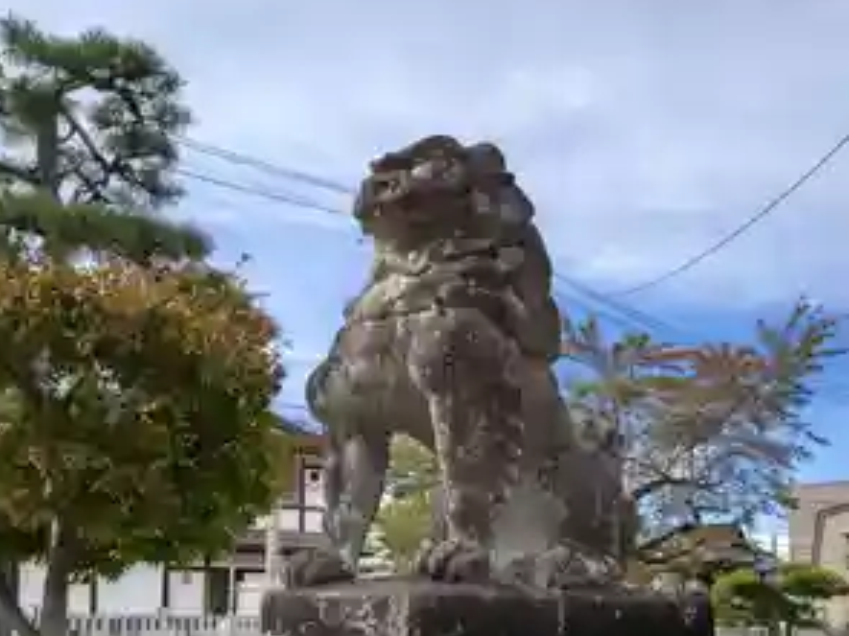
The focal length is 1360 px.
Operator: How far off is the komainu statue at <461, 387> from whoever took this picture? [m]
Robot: Its depth is about 2.937 m.
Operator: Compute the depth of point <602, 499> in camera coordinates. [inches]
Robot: Estimated at 126.5 in.
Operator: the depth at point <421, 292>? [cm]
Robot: Roughly 299.5 cm.
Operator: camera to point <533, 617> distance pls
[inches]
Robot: About 102.8 in from the camera.
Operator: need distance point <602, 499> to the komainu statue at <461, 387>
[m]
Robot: About 0.508 m, straight-line.
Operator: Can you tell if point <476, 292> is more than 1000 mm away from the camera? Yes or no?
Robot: Yes
